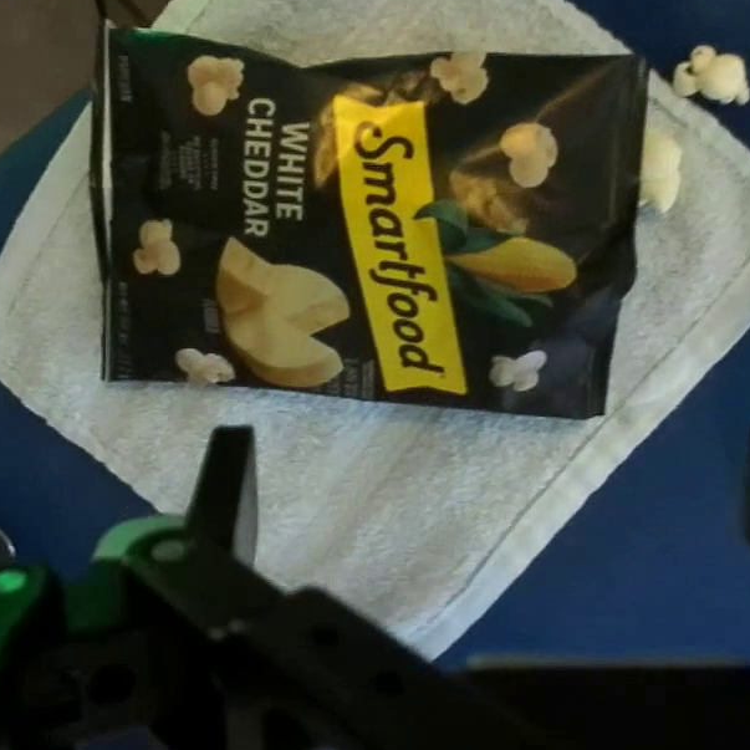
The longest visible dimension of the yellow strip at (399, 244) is 0.096 m.
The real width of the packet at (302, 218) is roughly 0.115 m.
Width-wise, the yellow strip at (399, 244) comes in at 0.028 m.
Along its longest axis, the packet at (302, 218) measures 0.183 m.
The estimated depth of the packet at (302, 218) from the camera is 0.292 m.
